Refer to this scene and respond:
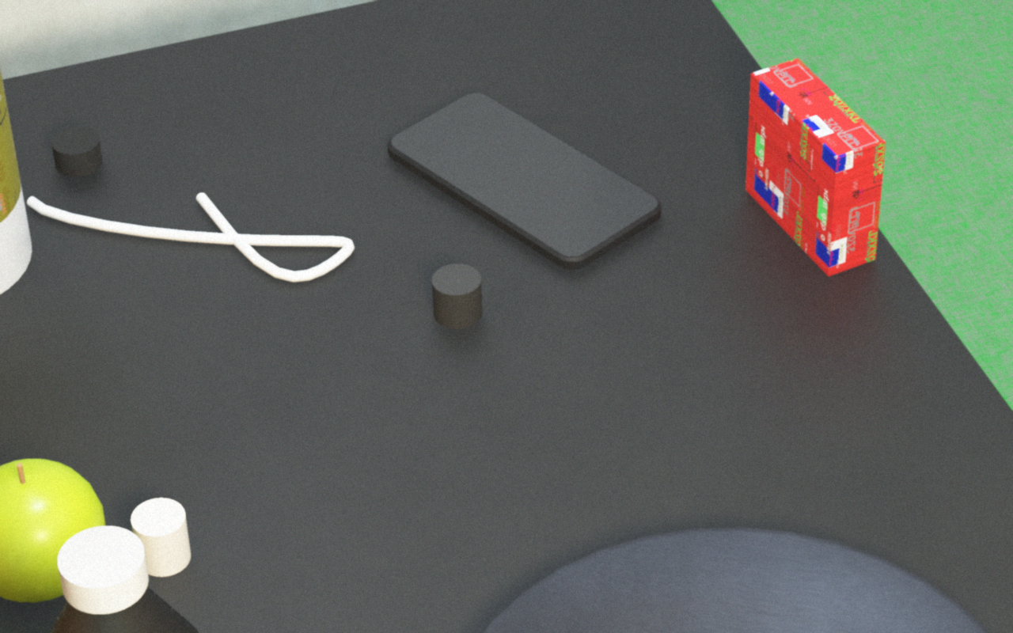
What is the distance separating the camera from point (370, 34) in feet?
4.924

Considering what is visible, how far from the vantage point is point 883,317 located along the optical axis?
4.286ft

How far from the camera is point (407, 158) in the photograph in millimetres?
1400

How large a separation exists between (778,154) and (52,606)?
42.7cm

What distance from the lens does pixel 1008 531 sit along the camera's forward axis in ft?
3.917

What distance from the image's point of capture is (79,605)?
924 mm

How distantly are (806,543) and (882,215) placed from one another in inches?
65.07

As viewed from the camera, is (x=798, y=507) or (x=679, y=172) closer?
(x=798, y=507)

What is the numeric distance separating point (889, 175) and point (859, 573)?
1720 mm

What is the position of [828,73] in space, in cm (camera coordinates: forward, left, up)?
(297.2, -35.8, 27.0)

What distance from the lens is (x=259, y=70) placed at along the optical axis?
1476 millimetres

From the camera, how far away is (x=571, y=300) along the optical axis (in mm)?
1322

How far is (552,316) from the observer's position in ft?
4.308

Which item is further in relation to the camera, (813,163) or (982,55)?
(982,55)

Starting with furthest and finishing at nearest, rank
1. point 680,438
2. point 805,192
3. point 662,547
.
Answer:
point 805,192 > point 680,438 > point 662,547

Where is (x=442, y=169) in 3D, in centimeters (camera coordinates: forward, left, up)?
(139.1, 3.4, 7.6)

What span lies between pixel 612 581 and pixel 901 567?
4.88 inches
